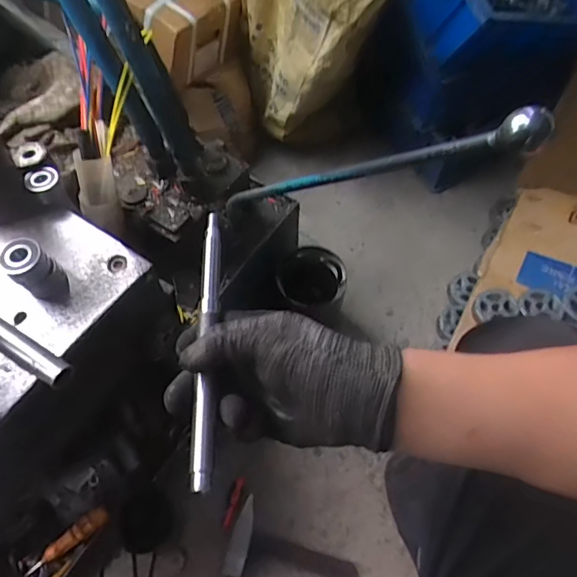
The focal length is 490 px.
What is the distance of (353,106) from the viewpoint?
117.7cm

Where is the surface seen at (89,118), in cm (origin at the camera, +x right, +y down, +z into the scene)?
(-23.6, -20.1, 58.2)

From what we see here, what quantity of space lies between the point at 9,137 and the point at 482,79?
1022mm

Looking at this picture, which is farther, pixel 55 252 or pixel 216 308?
pixel 55 252

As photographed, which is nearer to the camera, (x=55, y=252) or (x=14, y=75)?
(x=55, y=252)

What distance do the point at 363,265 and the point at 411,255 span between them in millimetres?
135

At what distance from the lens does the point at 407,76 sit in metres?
0.99

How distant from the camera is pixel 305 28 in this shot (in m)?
0.86

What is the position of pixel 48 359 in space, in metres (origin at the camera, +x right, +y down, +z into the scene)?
(-0.213, 0.063, 0.436)

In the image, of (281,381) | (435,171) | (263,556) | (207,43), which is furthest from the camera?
(435,171)

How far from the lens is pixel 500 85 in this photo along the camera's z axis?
115.5cm

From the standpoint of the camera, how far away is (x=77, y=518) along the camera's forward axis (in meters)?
0.74

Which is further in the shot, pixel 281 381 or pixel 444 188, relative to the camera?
pixel 444 188

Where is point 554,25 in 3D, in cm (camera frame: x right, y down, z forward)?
(51.8, -51.2, 95.8)

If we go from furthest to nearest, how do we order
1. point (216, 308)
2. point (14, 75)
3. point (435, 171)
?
point (435, 171), point (14, 75), point (216, 308)

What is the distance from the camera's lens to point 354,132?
122.2cm

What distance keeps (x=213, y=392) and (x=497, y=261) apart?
0.83 metres

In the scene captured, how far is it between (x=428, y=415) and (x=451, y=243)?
803mm

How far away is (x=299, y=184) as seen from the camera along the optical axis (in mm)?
479

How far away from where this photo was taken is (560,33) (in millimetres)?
951

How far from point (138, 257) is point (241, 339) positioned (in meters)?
0.24

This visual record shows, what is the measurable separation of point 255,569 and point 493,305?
0.61 m

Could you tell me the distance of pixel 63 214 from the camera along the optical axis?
0.54 metres
